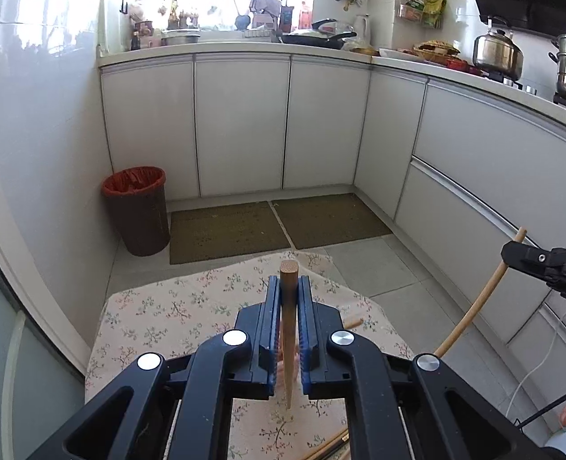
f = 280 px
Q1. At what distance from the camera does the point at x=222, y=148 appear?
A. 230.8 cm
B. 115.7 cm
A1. B. 115.7 cm

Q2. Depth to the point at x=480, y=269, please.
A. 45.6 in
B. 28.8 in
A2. B. 28.8 in

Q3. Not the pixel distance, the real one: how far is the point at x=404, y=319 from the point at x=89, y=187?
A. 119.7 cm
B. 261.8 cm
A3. A. 119.7 cm

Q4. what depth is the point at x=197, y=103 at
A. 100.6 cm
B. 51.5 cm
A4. A. 100.6 cm

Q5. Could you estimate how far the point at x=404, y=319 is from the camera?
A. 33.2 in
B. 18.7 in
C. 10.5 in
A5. A. 33.2 in

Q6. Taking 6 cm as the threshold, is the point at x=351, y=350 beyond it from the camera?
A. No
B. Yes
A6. B. Yes

